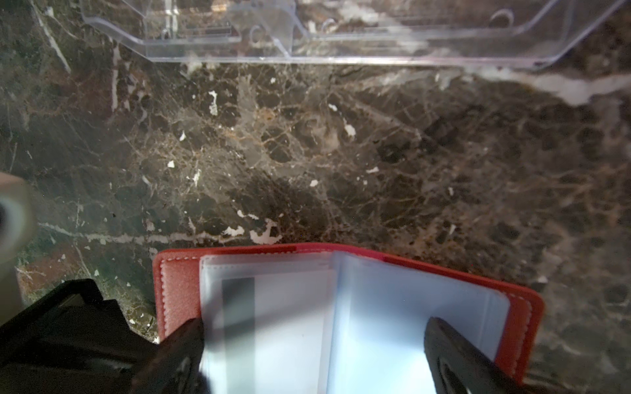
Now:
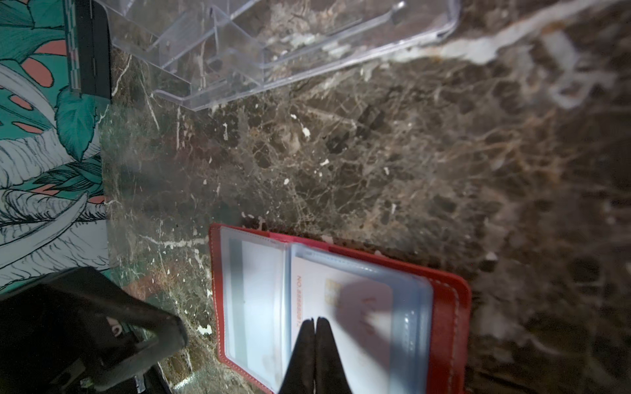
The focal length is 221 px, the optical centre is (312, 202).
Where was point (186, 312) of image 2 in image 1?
[134, 322]
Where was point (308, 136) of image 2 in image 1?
[352, 136]
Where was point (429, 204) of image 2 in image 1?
[492, 229]
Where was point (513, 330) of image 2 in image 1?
[548, 338]
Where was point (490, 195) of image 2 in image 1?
[553, 228]
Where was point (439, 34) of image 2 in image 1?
[536, 63]
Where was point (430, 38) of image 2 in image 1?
[526, 64]
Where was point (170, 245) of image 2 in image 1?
[99, 239]
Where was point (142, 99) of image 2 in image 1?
[25, 14]
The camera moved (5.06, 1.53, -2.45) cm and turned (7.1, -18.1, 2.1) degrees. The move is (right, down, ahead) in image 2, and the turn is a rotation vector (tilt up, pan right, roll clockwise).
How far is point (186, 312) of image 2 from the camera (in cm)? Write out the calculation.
In image 1: (134, 322)
Lens distortion: small, but non-square pixels can throw off triangulation
Depth by eye ≈ 24.0 cm
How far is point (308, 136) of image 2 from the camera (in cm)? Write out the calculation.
In image 1: (352, 136)
Lens distortion: small
Without the rotation = (352, 136) rotated by (-7.1, 18.1, -2.1) degrees = (426, 157)
Disparity in x = 426 - 308 = 118 px
Pixels from centre = 426 - 312 = 114 px
Depth = (focal length * move right - pixels from centre * move ahead) / disparity = (221 * 5.06 - 114 * (-2.45)) / 118 = (1118.26 - (-279.3)) / 118 = 1397.56 / 118 = 11.8 cm
